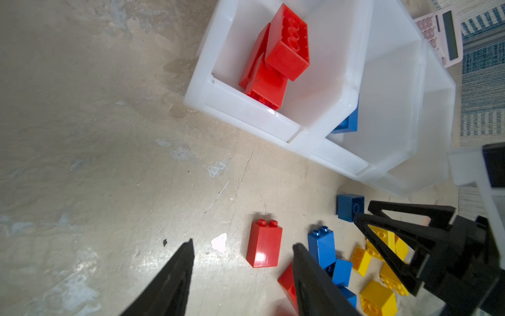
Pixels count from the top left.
**Question:** For the quickest grab of the small blue lego seen at x=349, y=202, should the gripper parked at the right or left edge of the picture be used?
[A] left [B] right
**Answer:** [B]

**Question:** If the camera image were accidentally flipped horizontally once, which side of the gripper would the blue brick seen at x=339, y=270 be on, left or right?
[A] right [B] left
**Answer:** [B]

